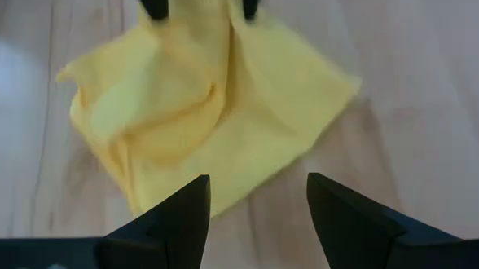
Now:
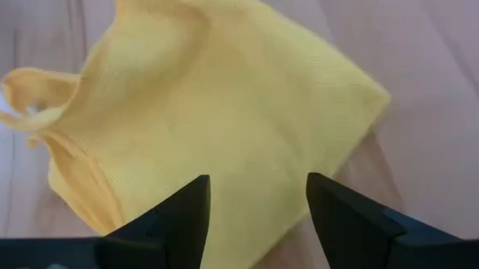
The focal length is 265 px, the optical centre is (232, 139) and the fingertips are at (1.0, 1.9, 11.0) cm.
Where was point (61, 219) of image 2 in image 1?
[92, 182]
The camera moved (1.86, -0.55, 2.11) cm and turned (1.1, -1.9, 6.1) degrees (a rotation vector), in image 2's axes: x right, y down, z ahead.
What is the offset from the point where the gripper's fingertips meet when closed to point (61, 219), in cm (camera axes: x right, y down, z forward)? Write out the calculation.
Match in image 1: (92, 182)
Lens distortion: small
Without the rotation = (92, 182) rotated by (-1.1, 1.9, -6.1) degrees = (108, 200)
Parallax in x = 108 - 61 = 47 px
Pixels from centre = 108 - 232 = -124 px
Depth = (focal length · move right - pixels from centre · move ahead) / parallax = (265 · 1.86 - (-124) · 2.11) / 47 = (492.9 - (-261.64)) / 47 = 754.54 / 47 = 16.1 cm
Right of the camera ≈ -10.6 cm
Down from the camera ≈ 4.9 cm
From the fingertips = (right, down, depth) - fingertips = (-10.6, 4.9, 16.1) - (1.0, 1.9, 11.0) = (-11.6, 3.0, 5.1) cm
Between the fingers? no
